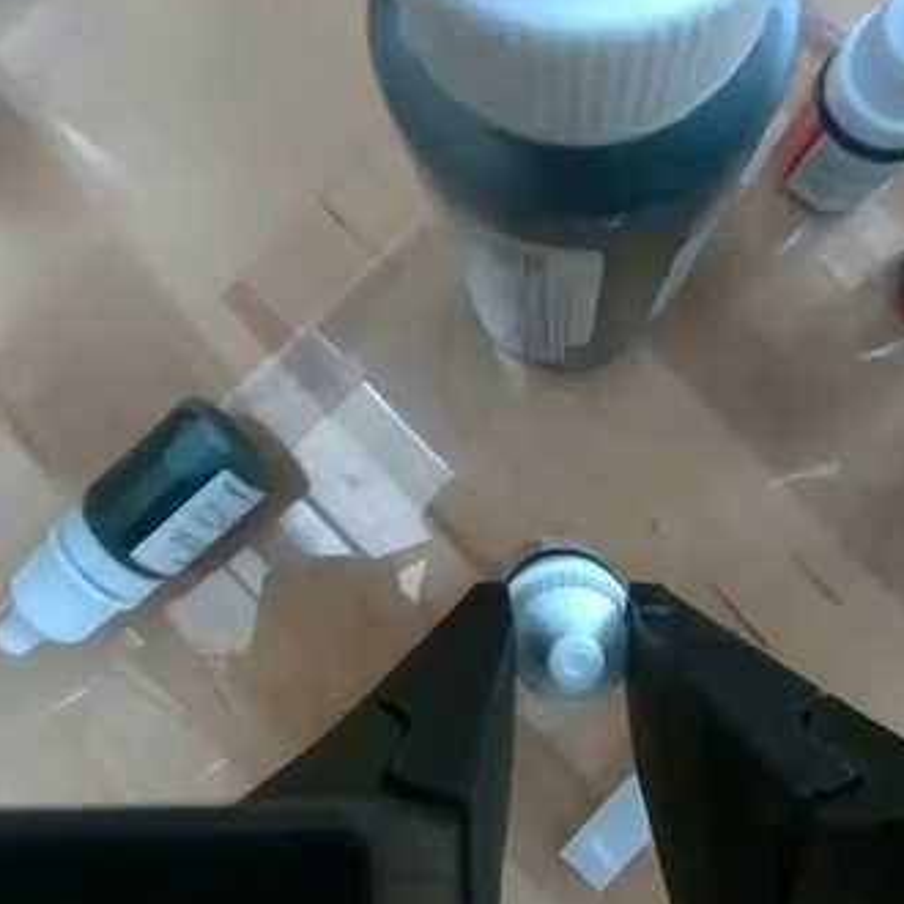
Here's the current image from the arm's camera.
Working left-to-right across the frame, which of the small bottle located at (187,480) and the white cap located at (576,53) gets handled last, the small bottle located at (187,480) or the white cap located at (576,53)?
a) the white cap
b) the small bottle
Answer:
a
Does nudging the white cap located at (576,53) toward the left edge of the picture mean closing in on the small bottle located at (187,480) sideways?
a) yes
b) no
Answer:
a
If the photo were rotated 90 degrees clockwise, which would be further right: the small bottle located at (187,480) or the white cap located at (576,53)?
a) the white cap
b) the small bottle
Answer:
a
